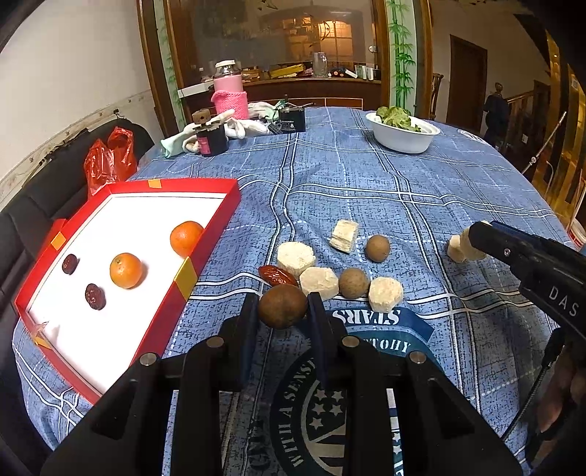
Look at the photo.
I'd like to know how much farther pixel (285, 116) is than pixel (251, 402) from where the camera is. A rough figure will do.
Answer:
324 millimeters
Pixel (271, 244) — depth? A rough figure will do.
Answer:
198 millimeters
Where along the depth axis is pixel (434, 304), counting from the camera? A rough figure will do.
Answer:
141 millimeters
